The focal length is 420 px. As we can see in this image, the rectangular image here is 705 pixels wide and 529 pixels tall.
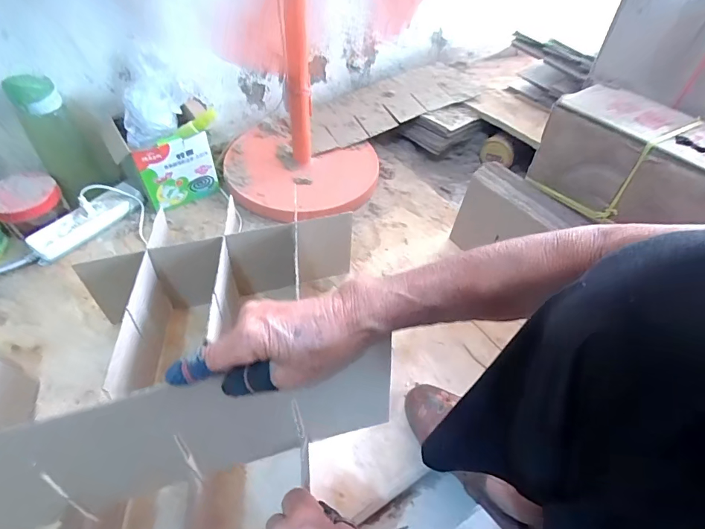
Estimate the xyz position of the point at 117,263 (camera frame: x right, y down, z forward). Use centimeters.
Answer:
(-30.5, -0.2, 54.1)

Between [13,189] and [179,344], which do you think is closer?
[179,344]

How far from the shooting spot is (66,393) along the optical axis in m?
0.55

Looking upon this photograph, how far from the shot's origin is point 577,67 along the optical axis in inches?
37.74

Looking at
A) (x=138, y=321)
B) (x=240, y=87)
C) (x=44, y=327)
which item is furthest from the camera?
(x=240, y=87)

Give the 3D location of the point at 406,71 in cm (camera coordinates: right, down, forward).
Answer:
(13.3, -47.7, 104.2)

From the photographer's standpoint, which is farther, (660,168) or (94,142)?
(94,142)

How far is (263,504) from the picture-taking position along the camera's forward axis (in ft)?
1.51

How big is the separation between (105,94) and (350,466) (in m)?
0.74

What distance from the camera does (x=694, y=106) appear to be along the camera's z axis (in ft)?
2.08

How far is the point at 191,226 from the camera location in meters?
0.77

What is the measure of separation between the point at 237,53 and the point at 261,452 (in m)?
0.76

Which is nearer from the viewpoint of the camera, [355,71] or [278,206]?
[278,206]

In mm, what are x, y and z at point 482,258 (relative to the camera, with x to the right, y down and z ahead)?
(99, -4, 319)

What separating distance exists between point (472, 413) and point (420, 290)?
3.77 inches

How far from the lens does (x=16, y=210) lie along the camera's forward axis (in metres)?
0.68

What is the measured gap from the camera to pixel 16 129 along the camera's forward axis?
0.71m

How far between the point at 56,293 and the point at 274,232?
0.37m

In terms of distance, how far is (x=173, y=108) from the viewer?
0.73 metres

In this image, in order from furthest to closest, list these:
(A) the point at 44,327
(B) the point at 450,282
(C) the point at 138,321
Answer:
1. (A) the point at 44,327
2. (C) the point at 138,321
3. (B) the point at 450,282

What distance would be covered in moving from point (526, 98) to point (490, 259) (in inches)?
34.70

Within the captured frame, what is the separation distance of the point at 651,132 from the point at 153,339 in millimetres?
706

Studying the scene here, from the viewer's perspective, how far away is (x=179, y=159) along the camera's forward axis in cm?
73.8
